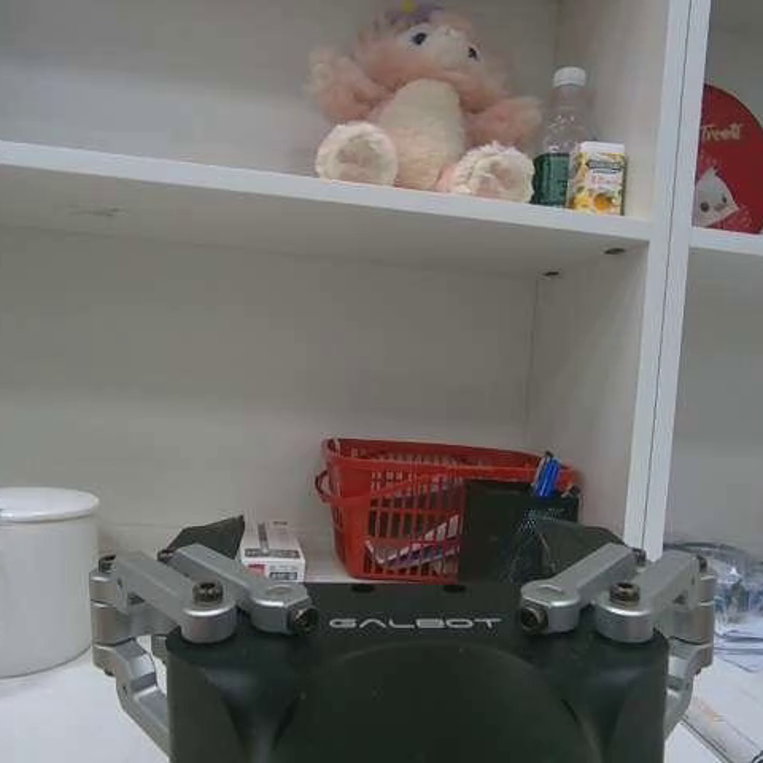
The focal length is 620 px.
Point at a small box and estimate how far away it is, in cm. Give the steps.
Location: (598, 162)
Endpoints: (569, 176), (623, 179)
Size in pixels = sqrt((623 - 569)**2 + (179 - 176)**2) = 54 px
Physical size ~ 4.8 cm
Distance from the camera = focal length * physical size / size in pixels = 620 * 4.8 / 54 = 55.1 cm
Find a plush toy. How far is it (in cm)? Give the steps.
Location: (428, 115)
Endpoints: (312, 83), (539, 110)
Size in pixels = sqrt((539 - 312)**2 + (110 - 83)**2) = 229 px
Physical size ~ 23.2 cm
Distance from the camera = focal length * physical size / size in pixels = 620 * 23.2 / 229 = 62.8 cm
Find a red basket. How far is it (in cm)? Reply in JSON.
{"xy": [393, 493], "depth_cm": 56.4}
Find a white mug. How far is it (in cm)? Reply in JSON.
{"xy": [11, 600], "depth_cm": 35.6}
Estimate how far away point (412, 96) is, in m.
0.626
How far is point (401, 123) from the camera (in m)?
0.608
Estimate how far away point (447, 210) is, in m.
0.506
